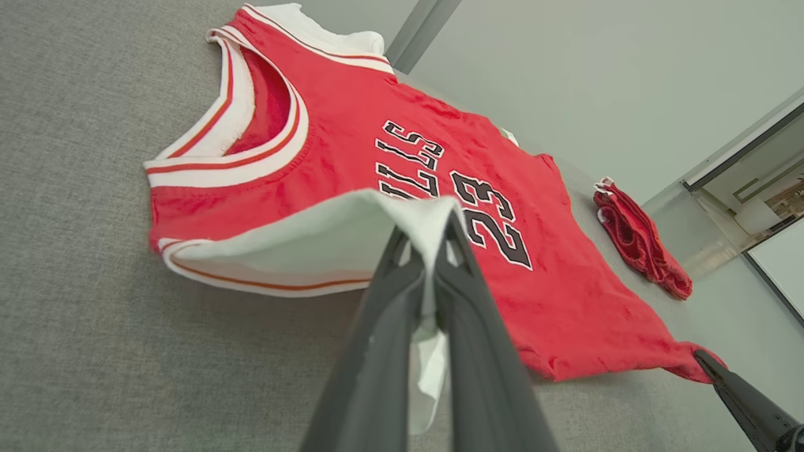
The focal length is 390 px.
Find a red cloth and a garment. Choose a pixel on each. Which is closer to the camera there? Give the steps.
Red cloth: pixel (630, 226), depth ≈ 51.3 cm
Garment: pixel (314, 131), depth ≈ 27.9 cm
Compare the depths: 27.9 < 51.3
Answer: garment
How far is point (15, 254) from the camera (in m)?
0.142
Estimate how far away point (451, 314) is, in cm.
7.4
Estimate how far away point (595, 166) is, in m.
1.157
